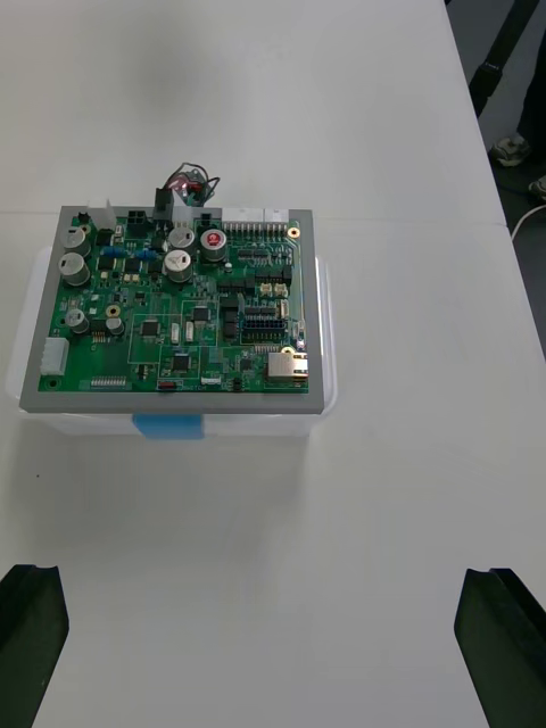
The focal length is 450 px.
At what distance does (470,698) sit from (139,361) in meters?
0.36

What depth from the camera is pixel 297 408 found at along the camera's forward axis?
28.5cm

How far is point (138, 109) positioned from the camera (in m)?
0.59

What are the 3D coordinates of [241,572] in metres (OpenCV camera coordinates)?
(-0.021, 0.174, 0.374)

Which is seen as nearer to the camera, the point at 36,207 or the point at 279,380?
the point at 279,380

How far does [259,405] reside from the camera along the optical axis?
0.28 m

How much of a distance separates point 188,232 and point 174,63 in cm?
47.4

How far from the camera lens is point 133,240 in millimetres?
324

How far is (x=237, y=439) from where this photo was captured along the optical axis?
0.42 meters

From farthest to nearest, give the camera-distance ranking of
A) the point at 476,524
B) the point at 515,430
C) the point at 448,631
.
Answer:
the point at 515,430, the point at 476,524, the point at 448,631

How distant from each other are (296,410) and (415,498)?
7.34 inches

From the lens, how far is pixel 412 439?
421 millimetres

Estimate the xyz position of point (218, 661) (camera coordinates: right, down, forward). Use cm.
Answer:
(-3.7, 23.3, 34.8)

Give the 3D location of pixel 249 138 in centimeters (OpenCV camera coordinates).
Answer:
(-2.2, -29.4, 57.5)

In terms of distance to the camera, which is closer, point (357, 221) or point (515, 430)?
point (515, 430)

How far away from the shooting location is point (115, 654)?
34.8cm

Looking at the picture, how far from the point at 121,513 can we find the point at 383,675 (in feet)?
0.82

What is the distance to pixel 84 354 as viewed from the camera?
29.1 centimetres

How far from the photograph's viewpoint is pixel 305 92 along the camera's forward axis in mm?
614

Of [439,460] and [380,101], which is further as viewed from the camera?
[380,101]

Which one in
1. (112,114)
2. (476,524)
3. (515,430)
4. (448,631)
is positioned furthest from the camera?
(112,114)

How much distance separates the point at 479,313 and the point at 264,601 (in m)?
0.36

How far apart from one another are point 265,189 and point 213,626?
1.519ft
